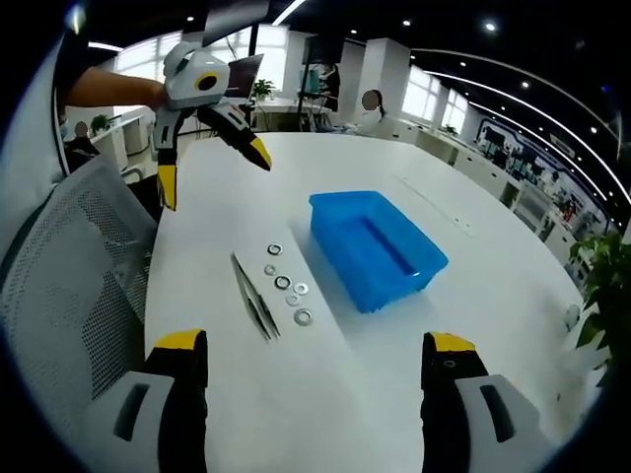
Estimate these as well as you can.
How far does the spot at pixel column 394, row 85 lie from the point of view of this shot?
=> Roughly 3.184 metres.
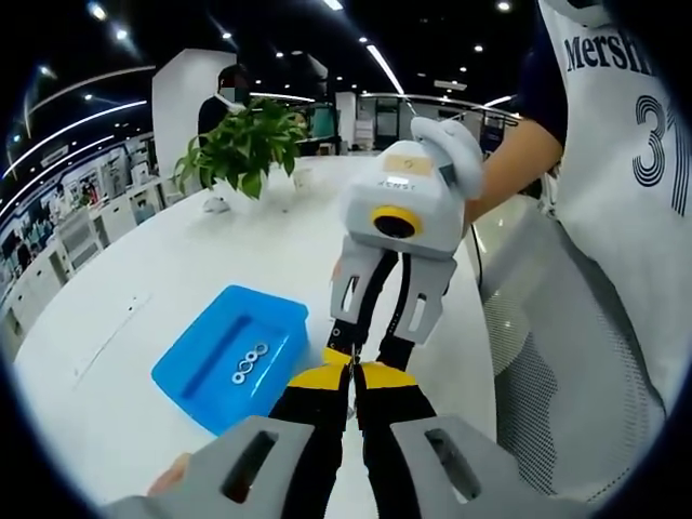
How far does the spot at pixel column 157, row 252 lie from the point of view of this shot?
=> Roughly 0.462 metres.
